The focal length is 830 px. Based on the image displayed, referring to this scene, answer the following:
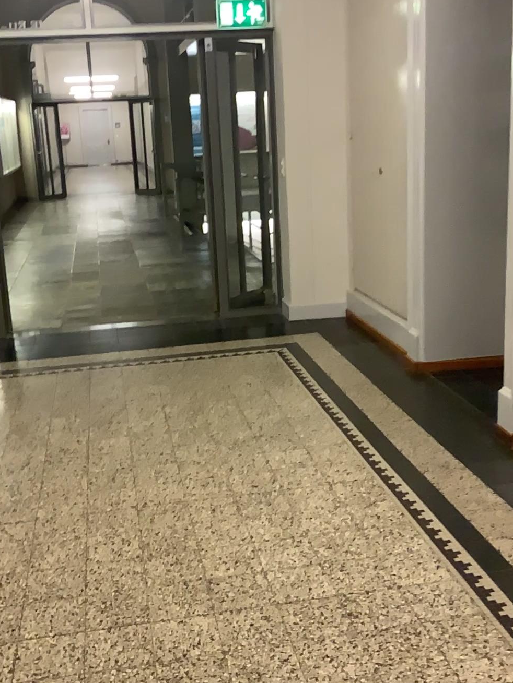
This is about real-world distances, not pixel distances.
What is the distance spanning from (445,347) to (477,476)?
5.04 feet

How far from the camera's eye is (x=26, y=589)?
2.79m

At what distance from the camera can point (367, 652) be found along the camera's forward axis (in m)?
2.42

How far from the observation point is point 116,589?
277 centimetres

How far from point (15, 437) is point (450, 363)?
8.16 feet

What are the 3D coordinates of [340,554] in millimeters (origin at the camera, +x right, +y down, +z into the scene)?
(291, 742, 2951)

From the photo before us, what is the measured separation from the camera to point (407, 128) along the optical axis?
183 inches

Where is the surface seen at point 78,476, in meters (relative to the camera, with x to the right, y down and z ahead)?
(-0.78, 0.59, 3.66)

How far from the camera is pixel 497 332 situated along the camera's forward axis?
4994 millimetres

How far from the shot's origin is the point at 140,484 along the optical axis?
357cm

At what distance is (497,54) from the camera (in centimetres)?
461

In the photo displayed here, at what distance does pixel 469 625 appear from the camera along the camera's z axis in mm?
2527

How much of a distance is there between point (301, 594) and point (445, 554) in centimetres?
55

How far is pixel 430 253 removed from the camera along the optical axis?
475 centimetres

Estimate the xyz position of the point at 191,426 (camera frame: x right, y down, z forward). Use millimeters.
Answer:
(-329, 425, 4224)
